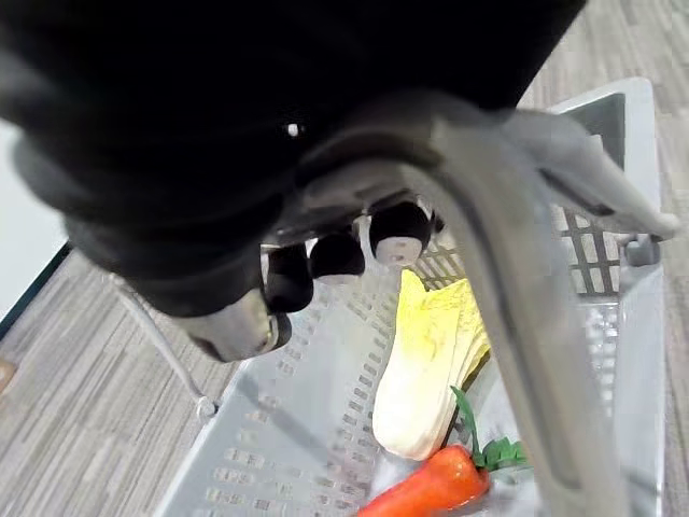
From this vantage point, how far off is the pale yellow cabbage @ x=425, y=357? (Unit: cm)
Approximately 32.1cm.
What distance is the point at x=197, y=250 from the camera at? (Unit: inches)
Approximately 2.6in.
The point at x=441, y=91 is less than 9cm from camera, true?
Yes.
